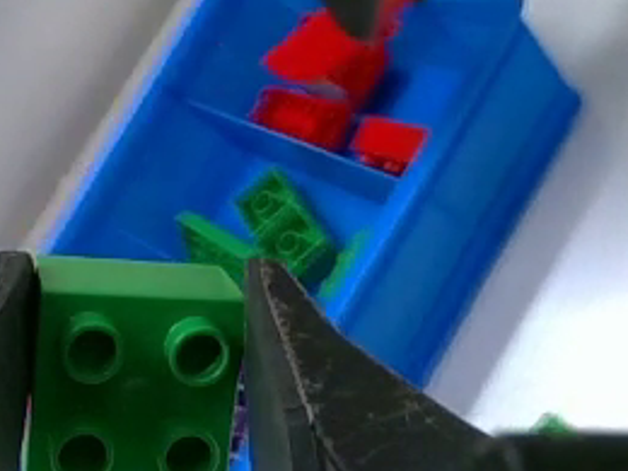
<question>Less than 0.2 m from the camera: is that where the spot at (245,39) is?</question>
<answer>nope</answer>
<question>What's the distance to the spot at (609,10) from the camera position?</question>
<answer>47.9 cm</answer>
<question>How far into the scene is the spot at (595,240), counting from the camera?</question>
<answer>43.5 cm</answer>
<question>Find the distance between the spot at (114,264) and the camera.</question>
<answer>14.7 cm</answer>
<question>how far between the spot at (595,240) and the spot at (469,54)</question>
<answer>10.5 cm</answer>
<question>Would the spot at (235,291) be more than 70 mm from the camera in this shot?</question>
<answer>yep</answer>
